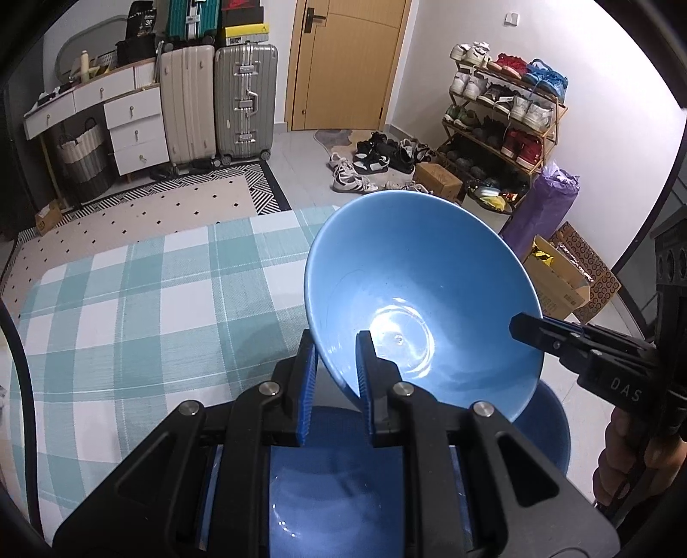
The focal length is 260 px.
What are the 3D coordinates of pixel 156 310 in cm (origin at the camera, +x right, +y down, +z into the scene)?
(-27.4, 6.6, 33.6)

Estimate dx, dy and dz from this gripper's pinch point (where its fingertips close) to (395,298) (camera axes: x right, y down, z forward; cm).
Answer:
(5.5, -0.7, 9.8)

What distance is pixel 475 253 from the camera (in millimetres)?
219

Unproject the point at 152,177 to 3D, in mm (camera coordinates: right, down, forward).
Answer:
(-1419, -708, 1601)

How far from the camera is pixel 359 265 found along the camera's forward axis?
0.21 m

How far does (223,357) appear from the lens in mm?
308

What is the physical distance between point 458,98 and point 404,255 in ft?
7.07

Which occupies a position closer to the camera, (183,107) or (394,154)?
(183,107)

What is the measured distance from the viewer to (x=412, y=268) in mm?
232

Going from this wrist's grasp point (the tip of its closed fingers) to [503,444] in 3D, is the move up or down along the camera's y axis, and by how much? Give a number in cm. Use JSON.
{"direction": "down", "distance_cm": 1.8}

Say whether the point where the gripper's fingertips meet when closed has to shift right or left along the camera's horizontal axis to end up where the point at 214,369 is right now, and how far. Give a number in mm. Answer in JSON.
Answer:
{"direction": "left", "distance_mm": 154}

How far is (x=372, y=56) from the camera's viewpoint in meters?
2.06

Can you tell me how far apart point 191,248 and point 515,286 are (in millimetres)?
489

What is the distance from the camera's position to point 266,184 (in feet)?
5.44

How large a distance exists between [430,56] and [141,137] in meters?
2.70

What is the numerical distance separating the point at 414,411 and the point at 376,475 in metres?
0.23

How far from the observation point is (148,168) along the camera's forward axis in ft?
5.31

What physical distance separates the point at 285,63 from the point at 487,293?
2602 mm

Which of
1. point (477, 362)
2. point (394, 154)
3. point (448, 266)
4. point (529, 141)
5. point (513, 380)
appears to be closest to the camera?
point (513, 380)

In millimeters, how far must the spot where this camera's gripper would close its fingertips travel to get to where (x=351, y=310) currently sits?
73

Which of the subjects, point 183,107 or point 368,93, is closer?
point 183,107

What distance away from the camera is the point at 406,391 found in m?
0.08

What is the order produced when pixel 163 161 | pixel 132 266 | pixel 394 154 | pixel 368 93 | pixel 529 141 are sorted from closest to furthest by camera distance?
1. pixel 132 266
2. pixel 529 141
3. pixel 163 161
4. pixel 394 154
5. pixel 368 93

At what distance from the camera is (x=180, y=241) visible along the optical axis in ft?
1.45

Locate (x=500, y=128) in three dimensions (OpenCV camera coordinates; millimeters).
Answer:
(1164, -978, 1383)

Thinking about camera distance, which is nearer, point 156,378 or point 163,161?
point 156,378

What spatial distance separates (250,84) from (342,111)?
1.33 meters
